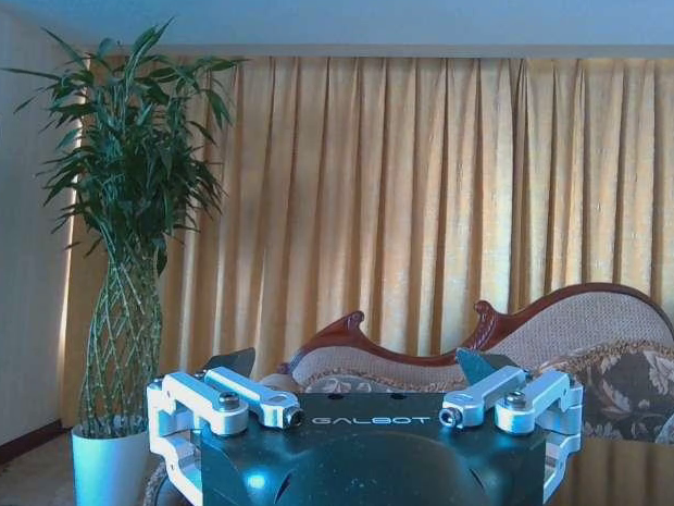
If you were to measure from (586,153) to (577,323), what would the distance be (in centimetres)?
116.0

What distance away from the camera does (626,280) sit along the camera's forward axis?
2.357 meters

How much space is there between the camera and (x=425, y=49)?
7.862ft

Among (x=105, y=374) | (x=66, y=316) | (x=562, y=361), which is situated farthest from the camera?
(x=66, y=316)

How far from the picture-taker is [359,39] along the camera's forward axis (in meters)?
2.265

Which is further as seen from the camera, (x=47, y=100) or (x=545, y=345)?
(x=47, y=100)

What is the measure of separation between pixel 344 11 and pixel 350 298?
148.0 centimetres

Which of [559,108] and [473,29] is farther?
[559,108]

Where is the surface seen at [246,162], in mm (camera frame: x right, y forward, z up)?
(-551, 2597, 547)

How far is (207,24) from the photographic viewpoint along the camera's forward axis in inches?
85.53

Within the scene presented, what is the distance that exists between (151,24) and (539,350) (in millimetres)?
2422

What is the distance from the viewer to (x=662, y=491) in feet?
1.765

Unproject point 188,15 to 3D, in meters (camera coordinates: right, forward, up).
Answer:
(-0.730, 2.097, 1.166)

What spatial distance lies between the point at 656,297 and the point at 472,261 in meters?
1.020

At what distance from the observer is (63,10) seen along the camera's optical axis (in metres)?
2.087

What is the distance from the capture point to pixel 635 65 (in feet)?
8.019

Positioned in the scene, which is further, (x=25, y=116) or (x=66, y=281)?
(x=66, y=281)

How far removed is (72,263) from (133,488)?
1.439m

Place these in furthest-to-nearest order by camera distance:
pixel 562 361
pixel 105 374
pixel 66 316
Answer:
pixel 66 316 → pixel 105 374 → pixel 562 361

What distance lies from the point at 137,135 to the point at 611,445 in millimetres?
1875

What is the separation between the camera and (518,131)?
246.1cm

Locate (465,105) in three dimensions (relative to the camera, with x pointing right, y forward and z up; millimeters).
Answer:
(746, 2484, 857)

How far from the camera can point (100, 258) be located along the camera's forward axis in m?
2.556
